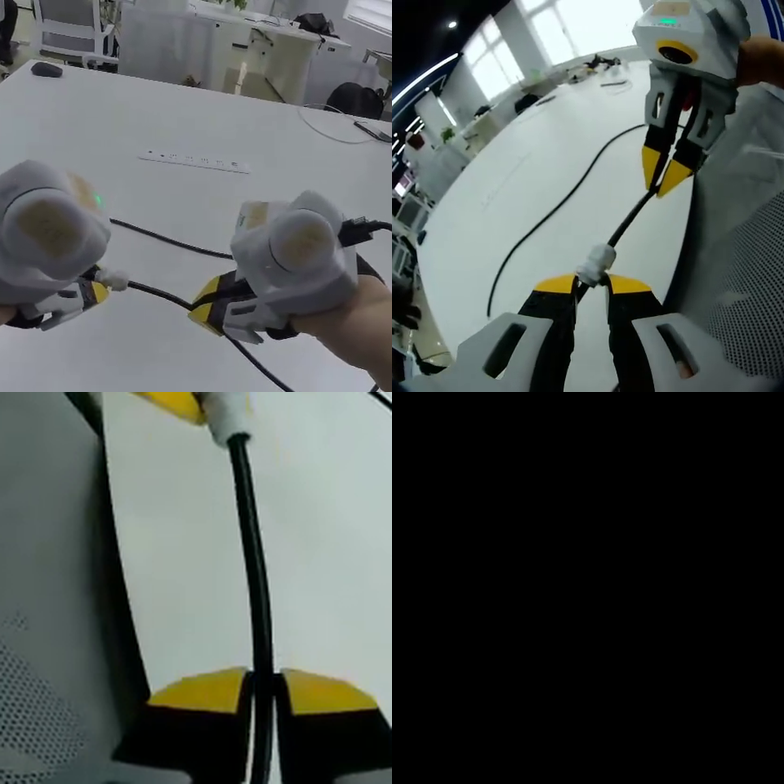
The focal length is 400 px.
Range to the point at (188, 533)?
~29.9cm
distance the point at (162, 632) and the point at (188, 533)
~8.0cm
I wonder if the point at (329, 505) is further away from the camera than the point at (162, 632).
yes
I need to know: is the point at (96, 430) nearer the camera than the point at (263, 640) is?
no
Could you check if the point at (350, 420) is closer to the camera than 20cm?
no
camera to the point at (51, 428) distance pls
~26.9cm
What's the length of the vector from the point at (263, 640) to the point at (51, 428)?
~23.6cm
